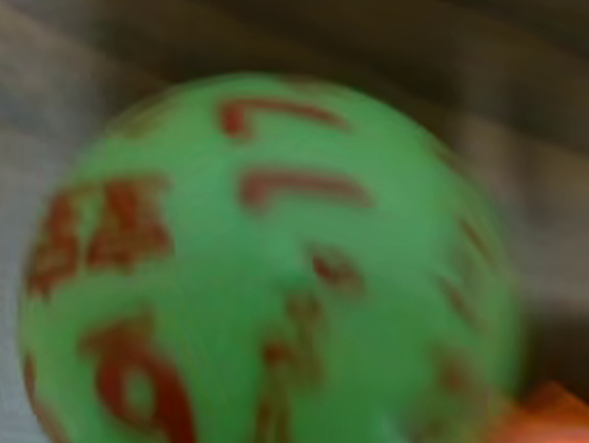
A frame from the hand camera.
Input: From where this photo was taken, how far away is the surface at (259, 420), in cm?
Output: 8.6 cm from the camera.
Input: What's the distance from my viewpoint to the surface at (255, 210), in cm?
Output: Roughly 8.8 cm.
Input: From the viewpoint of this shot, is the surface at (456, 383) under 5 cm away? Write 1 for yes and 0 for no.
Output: 0
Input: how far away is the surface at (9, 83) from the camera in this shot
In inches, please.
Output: Estimated at 4.9 in.
